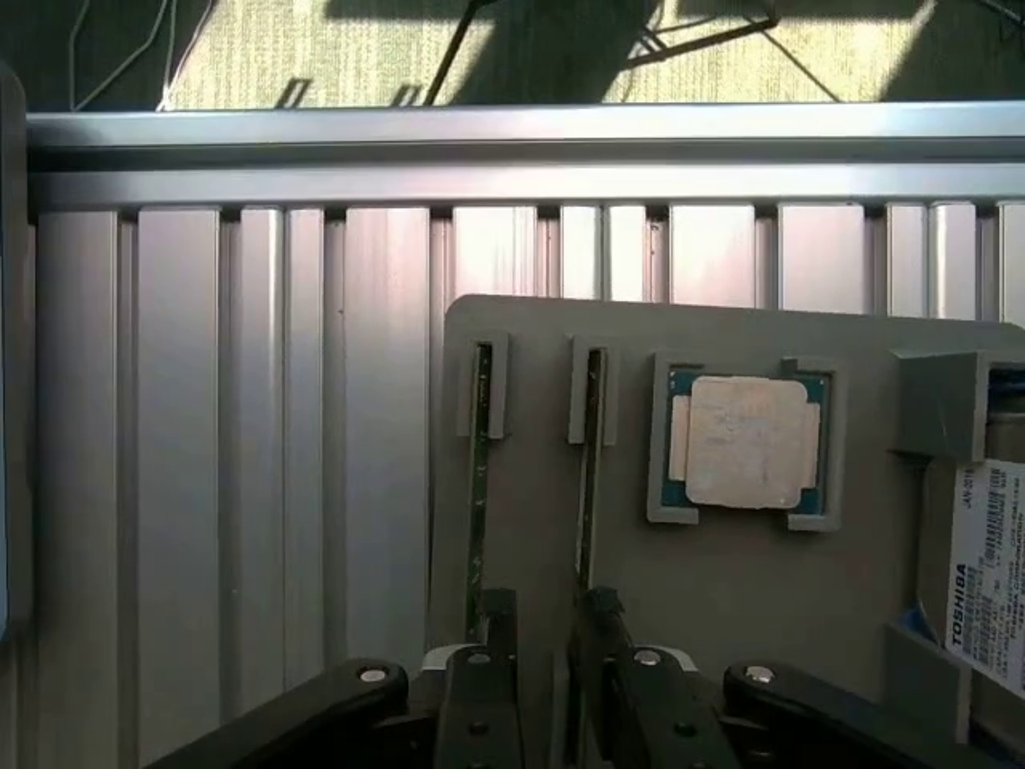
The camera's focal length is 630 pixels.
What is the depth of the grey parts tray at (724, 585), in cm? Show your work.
True size ≈ 17.0 cm
Opposite edges: (433, 526), (915, 551)
Size in pixels = sqrt((915 - 433)^2 + (551 - 526)^2) = 483 px
Depth = focal length * true size / size in pixels = 630 * 17.0 / 483 = 22.2 cm
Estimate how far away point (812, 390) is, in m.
0.211
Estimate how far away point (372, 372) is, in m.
0.233
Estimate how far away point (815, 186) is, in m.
0.229
